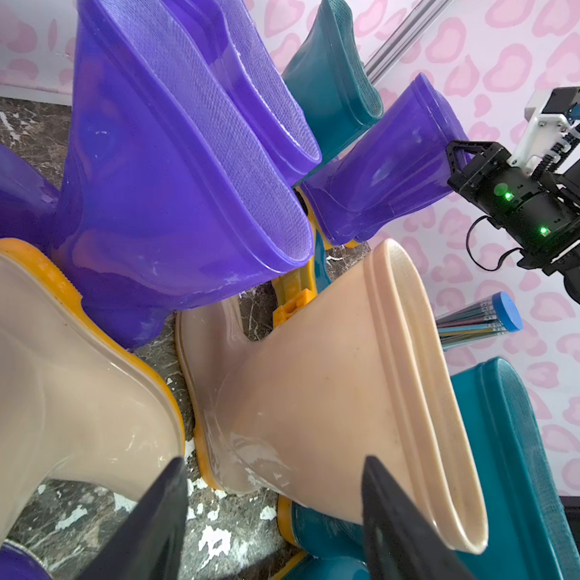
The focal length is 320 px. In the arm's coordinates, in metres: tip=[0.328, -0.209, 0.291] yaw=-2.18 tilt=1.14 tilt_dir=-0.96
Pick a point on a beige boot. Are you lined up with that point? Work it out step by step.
Beige boot: pixel (324, 395)
Going straight down, the gripper lands at: (85, 492)
Error right in the picture ~ 0.096 m
Error up in the picture ~ 0.051 m
Picture right, in the arm's axes = (cos(yaw), sin(yaw)) = (cos(-2.18), sin(-2.18)) = (-0.572, -0.820)
Picture up, in the arm's axes = (-sin(yaw), cos(yaw)) = (0.820, -0.572)
Move = error right * picture right + error up * picture up = 0.096 * (-0.572, -0.820) + 0.051 * (0.820, -0.572) = (-0.013, -0.108) m
Target = tip + move = (0.328, -0.209) + (-0.013, -0.108) = (0.315, -0.317) m
Length of the move = sqrt((-0.013)**2 + (-0.108)**2) = 0.109 m
Lined up (within 0.02 m)? 0.109 >= 0.02, so no
